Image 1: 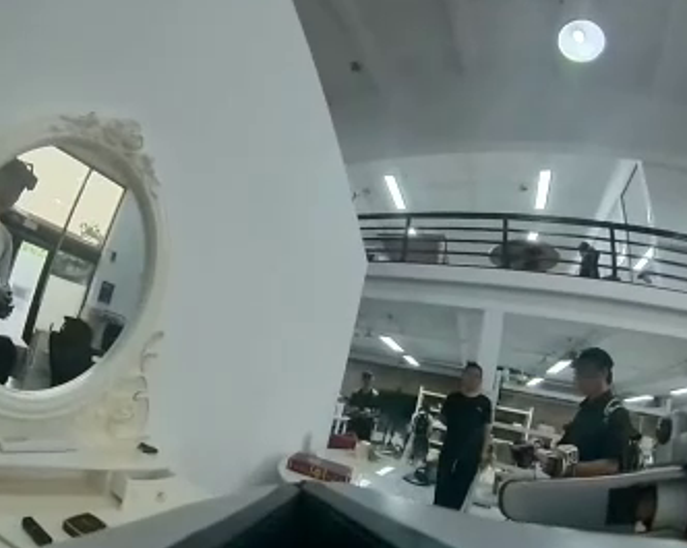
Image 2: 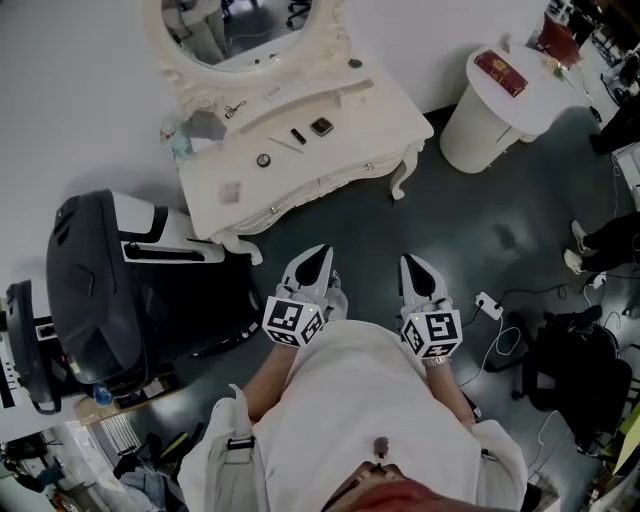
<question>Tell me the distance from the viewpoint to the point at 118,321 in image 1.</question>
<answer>It's 2.2 feet away.</answer>
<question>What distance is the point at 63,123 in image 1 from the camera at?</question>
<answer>The point at 63,123 in image 1 sits about 1.6 feet away.</answer>
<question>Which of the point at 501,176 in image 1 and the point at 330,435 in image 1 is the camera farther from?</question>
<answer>the point at 501,176 in image 1</answer>
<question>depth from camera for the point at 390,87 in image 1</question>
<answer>Estimated at 14.5 feet.</answer>
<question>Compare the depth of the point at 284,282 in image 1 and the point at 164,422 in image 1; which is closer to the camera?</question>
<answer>That would be the point at 164,422 in image 1.</answer>
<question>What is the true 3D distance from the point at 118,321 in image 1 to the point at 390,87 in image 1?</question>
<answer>I get 16.0 feet.</answer>
